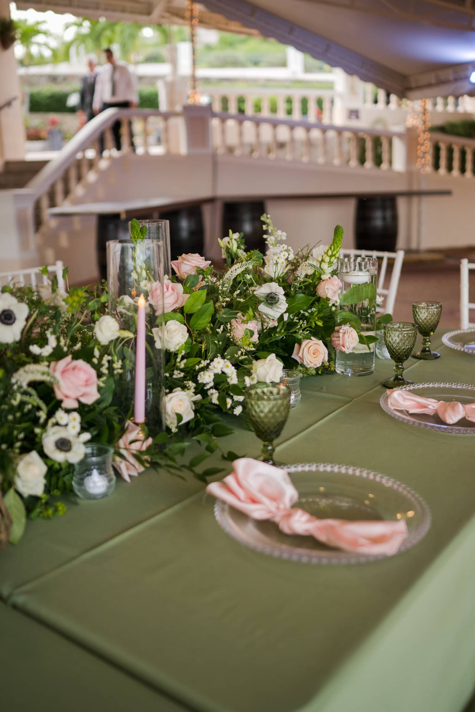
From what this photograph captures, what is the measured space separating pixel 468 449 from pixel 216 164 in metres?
7.33

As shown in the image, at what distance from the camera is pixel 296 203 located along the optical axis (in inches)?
333

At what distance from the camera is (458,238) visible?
349 inches

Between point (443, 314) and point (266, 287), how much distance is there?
4.10m

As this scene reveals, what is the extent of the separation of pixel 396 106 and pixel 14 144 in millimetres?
7538

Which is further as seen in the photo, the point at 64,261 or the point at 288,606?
the point at 64,261

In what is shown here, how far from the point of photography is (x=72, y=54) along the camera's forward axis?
22359 mm

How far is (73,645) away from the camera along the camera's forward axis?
27.6 inches

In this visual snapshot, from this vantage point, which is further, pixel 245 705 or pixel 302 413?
pixel 302 413

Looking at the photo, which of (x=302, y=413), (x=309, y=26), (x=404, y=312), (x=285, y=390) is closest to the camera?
(x=285, y=390)

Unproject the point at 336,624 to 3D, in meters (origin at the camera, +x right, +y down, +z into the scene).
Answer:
(0.11, 0.29, 0.71)

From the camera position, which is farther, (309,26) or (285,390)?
(309,26)

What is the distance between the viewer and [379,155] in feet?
38.3

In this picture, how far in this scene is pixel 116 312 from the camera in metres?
1.08

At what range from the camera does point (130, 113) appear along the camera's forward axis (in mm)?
7410

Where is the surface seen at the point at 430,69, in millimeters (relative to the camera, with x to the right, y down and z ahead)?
(2054, -3043, 7016)

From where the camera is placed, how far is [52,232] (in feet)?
22.5

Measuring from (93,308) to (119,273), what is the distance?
73 mm

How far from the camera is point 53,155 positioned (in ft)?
35.9

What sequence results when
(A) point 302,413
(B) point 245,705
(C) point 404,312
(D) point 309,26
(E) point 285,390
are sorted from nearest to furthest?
(B) point 245,705, (E) point 285,390, (A) point 302,413, (C) point 404,312, (D) point 309,26

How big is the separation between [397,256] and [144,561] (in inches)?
83.0

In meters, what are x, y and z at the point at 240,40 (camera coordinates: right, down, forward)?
(0.11, -11.40, 23.83)

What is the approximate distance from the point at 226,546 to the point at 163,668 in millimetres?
235
